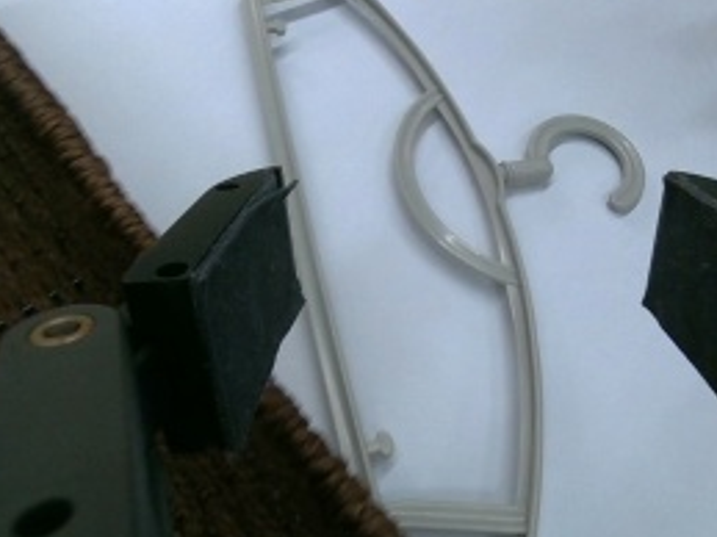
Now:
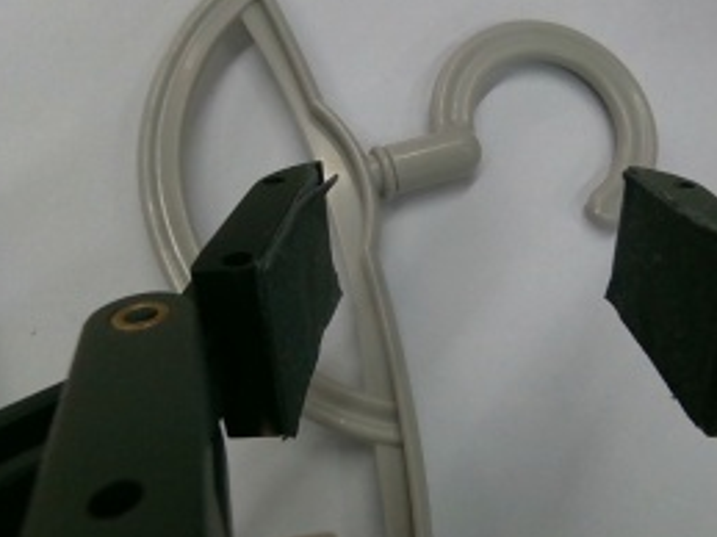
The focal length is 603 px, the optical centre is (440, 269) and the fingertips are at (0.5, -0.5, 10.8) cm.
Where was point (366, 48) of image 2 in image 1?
[495, 122]
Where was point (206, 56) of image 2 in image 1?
[419, 122]
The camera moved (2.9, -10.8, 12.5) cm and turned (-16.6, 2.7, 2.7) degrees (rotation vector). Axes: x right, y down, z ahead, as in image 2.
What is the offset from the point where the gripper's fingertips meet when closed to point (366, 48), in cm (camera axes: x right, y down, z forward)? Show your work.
In image 1: (495, 122)
Lens distortion: small
Without the rotation = (495, 122) rotated by (16.6, -2.7, -2.7) degrees = (459, -85)
Parallax in y = -85 - 48 = -133 px
Pixels from centre = -85 - 269 = -354 px
Depth = (focal length · move down - pixels from centre · move ahead) / parallax = (603 · (-10.8) - (-354) · 12.5) / (-133) = (-6512.4 - (-4425)) / (-133) = -2087.4 / (-133) = 15.7 cm
Right of the camera = (x - centre x) · depth / focal length = (366 - 440) · 15.7 / 603 = -1.9 cm
Down from the camera = (y - centre y) · depth / focal length = (48 - 269) · 15.7 / 603 = -5.8 cm
From the fingertips = (right, down, depth) - fingertips = (-1.9, -5.8, 15.7) - (0.5, -0.5, 10.8) = (-2.4, -5.3, 4.9) cm
Between the fingers? no
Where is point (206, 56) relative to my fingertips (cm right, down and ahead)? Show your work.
In image 1: (419, 122)
Lens distortion: small
Without the rotation = (419, 122) rotated by (16.6, -2.7, -2.7) degrees = (374, -82)
Parallax in x = 374 - 206 = 168 px
Pixels from centre = 374 - 440 = -66 px
Depth = (focal length · move right - pixels from centre · move ahead) / parallax = (603 · 2.9 - (-66) · 12.5) / 168 = (1748.7 - (-825)) / 168 = 2573.7 / 168 = 15.3 cm
Right of the camera = (x - centre x) · depth / focal length = (206 - 440) · 15.3 / 603 = -5.9 cm
Down from the camera = (y - centre y) · depth / focal length = (56 - 269) · 15.3 / 603 = -5.4 cm
From the fingertips = (right, down, depth) - fingertips = (-5.9, -5.4, 15.3) - (0.5, -0.5, 10.8) = (-6.4, -4.9, 4.5) cm
Between the fingers? no
